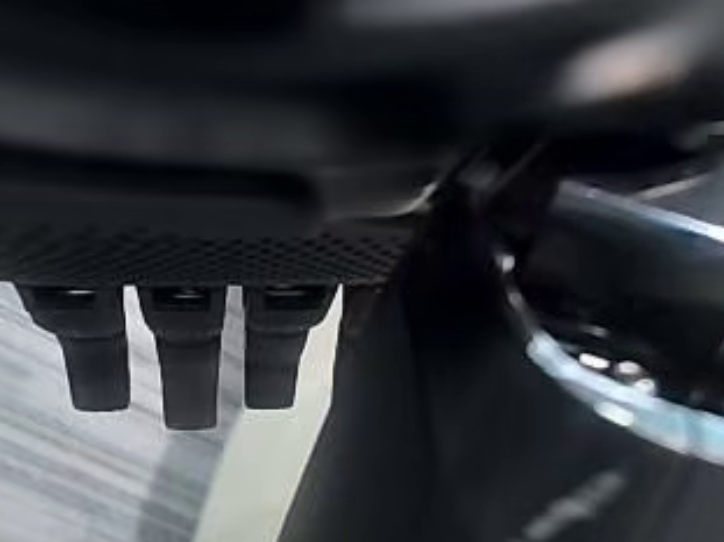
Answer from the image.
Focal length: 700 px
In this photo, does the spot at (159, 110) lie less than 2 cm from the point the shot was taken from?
No.

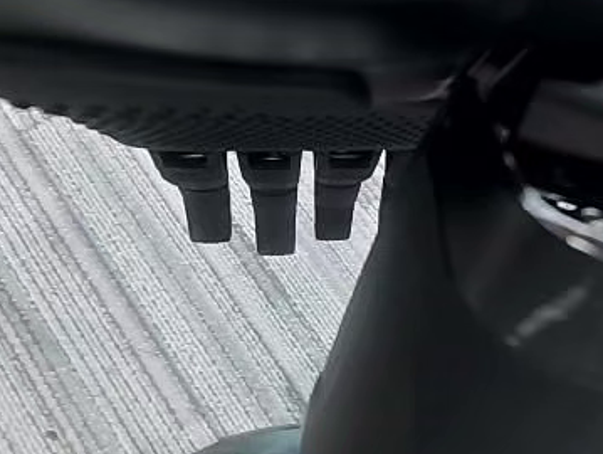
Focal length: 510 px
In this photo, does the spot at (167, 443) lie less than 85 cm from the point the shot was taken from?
Yes.

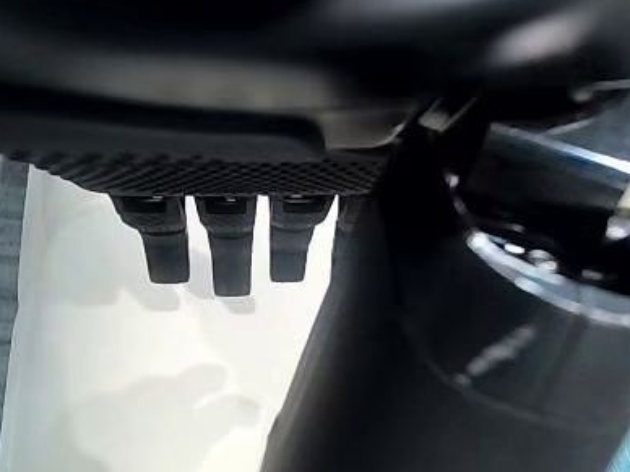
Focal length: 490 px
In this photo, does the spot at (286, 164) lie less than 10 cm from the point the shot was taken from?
Yes.

